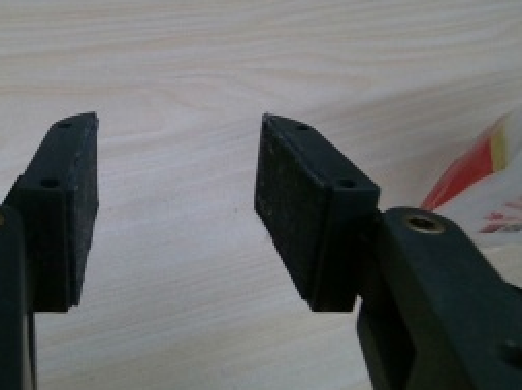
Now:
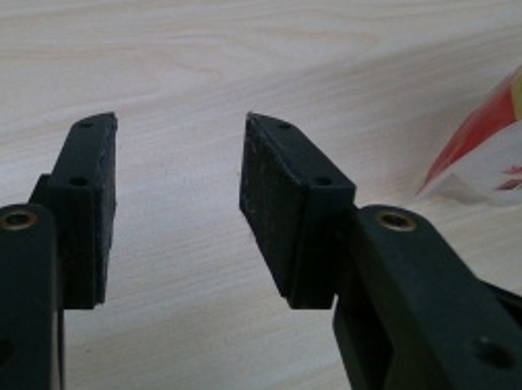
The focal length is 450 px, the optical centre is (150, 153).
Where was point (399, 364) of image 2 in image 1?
on the gripper
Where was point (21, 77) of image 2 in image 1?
[34, 112]
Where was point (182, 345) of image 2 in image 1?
[181, 375]
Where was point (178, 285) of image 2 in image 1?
[178, 317]
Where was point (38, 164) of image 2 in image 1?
hidden
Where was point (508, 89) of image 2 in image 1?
[488, 141]
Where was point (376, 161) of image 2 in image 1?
hidden
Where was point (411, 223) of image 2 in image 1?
on the gripper
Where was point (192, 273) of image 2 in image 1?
[192, 305]
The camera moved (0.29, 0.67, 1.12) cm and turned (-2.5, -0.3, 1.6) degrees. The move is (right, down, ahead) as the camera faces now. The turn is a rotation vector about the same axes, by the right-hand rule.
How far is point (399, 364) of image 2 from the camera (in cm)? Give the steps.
Match in image 1: it moves with the camera, so can't triangulate
Depth ≈ 5.8 cm
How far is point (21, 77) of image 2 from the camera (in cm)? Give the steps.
Match in image 1: (34, 112)
Lens distortion: small
With the camera's turn undone = (34, 112) rotated by (2.5, 0.3, -1.6) degrees = (35, 95)
Disparity in y = 95 - 77 = 18 px
Pixels from centre = 95 - 153 = -58 px
Depth = (focal length · move down - pixels from centre · move ahead) / disparity = (450 · 0.67 - (-58) · 1.12) / 18 = (301.5 - (-64.96)) / 18 = 366.46 / 18 = 20.4 cm
